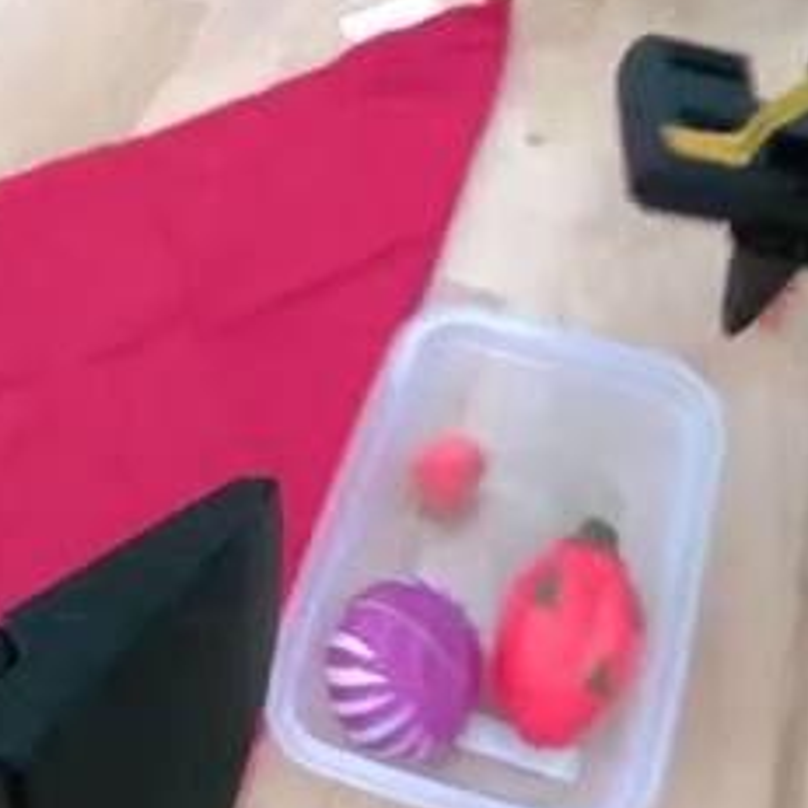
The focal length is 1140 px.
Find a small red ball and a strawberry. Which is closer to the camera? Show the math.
Small red ball: at (452, 470), depth: about 42.2 cm
Strawberry: at (561, 641), depth: about 35.9 cm
Comparison: 35.9 < 42.2
Closer to the camera: strawberry
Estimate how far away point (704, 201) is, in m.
0.302
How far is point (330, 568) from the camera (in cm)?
39.2
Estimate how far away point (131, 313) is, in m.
0.465
